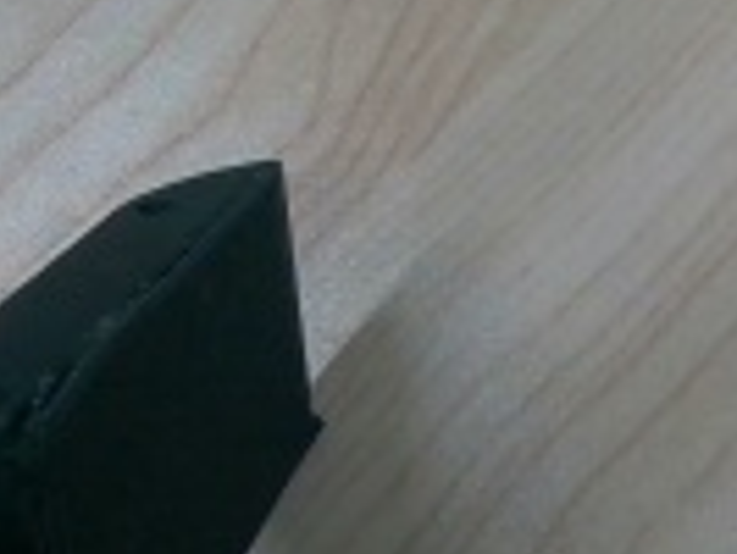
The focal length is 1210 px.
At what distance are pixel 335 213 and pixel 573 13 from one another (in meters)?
0.030

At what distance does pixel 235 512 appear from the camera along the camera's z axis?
0.286 ft

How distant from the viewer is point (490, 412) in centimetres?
10.3

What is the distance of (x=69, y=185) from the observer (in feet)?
0.399

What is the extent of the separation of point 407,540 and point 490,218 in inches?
1.15

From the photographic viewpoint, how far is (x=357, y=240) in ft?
0.369

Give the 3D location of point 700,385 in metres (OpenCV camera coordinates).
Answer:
(0.028, 0.009, 0.099)

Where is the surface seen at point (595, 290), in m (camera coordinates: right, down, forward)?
(0.020, 0.001, 0.105)

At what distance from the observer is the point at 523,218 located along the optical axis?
11.0 cm

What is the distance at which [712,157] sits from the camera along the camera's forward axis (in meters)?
0.108

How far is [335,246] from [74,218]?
24 millimetres

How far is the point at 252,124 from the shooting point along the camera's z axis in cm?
12.0

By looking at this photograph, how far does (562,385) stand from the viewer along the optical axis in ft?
0.336

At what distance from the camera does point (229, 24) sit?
12.5cm

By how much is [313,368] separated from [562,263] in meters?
0.023

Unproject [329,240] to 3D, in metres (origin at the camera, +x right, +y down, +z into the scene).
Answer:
(-0.003, -0.003, 0.113)

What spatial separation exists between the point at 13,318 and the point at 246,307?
0.052ft
